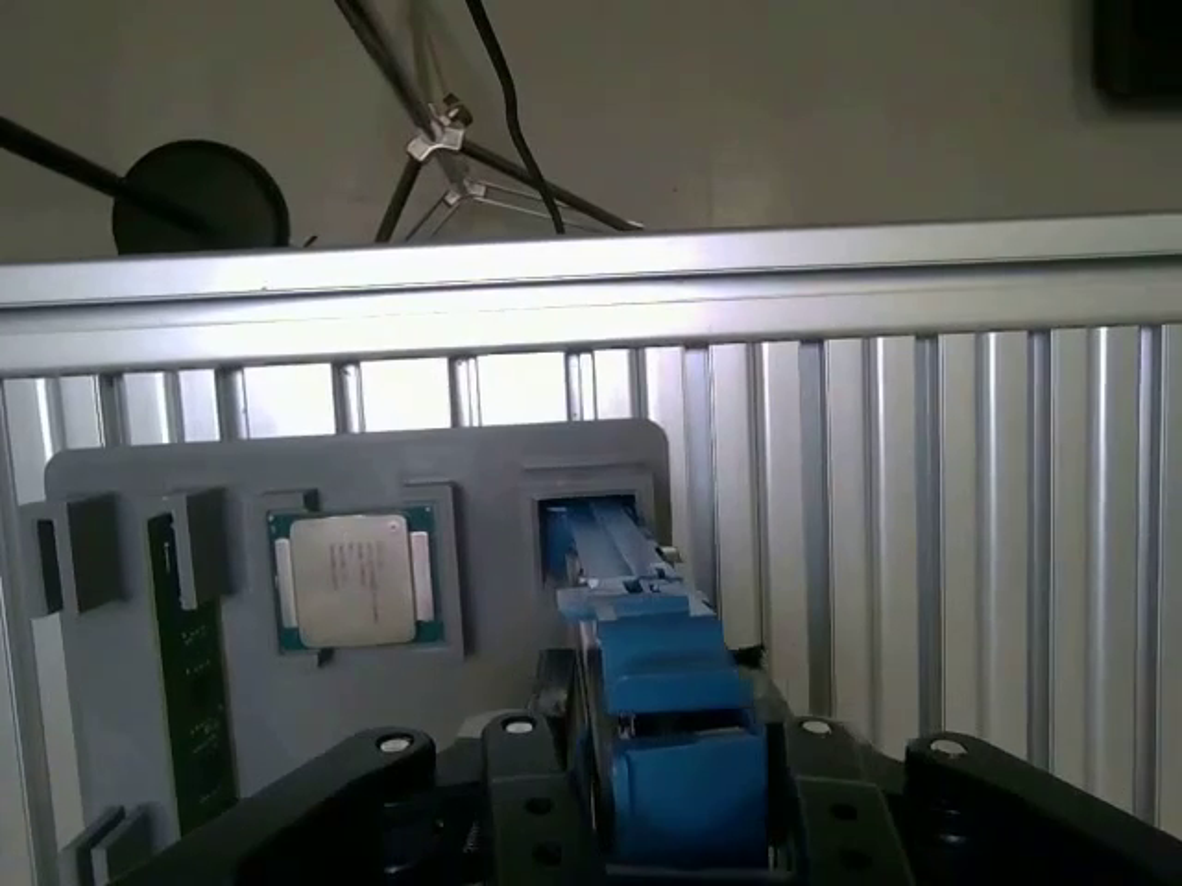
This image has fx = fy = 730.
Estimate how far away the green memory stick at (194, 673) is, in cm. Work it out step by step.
Actual size ≈ 1.9 cm
Endpoints: (163, 677), (224, 670)
Size in pixels = √((224 − 163)² + (677 − 670)²) = 61 px
Depth = focal length × actual size ÷ size in pixels = 730 × 1.9 ÷ 61 = 22.7 cm
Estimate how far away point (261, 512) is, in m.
0.237
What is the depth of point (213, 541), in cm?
23.1
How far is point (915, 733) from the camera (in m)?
0.260
